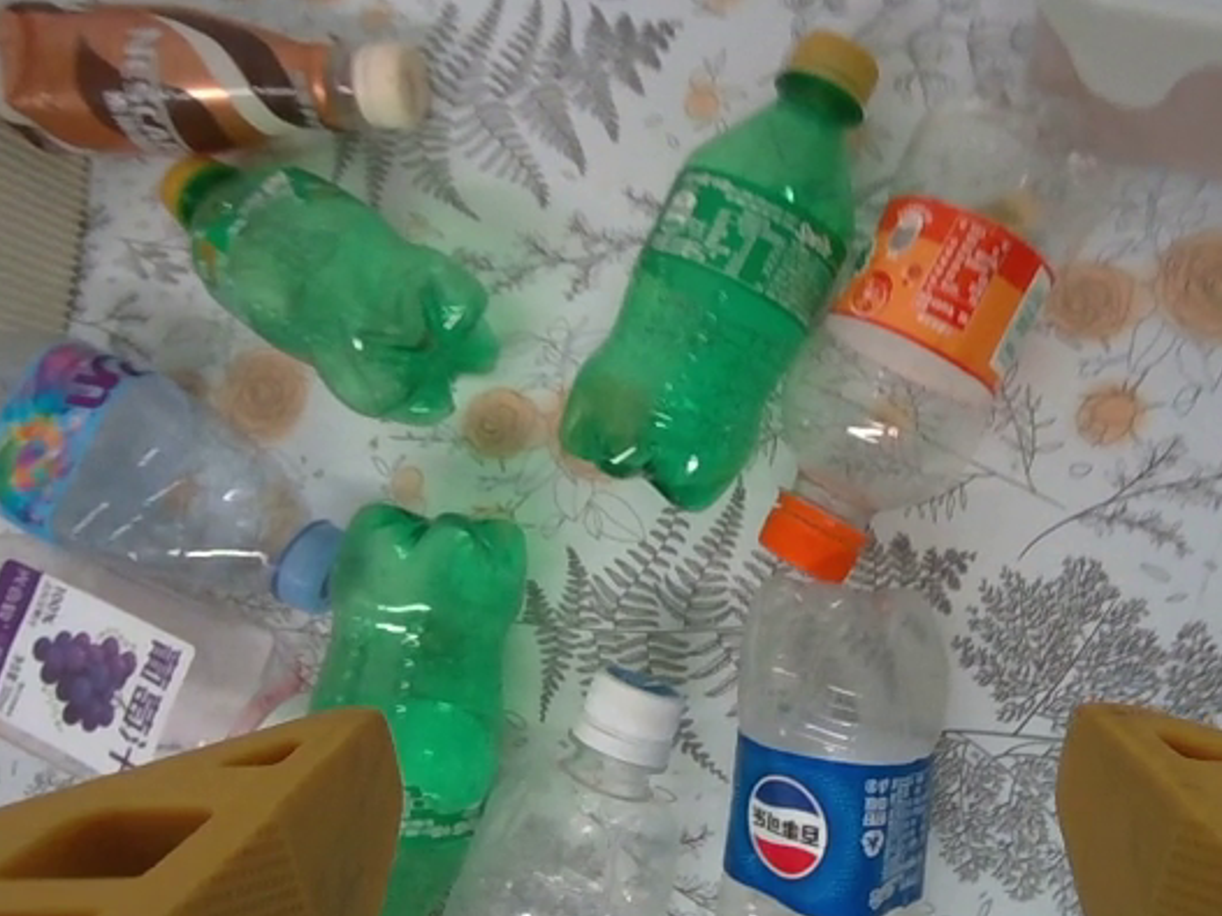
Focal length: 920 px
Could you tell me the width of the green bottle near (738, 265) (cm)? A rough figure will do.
6 cm
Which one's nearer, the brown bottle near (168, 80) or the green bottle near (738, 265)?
the green bottle
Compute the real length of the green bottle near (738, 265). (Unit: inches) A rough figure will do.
6 in
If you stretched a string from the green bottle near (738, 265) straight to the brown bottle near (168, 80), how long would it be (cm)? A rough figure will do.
24 cm
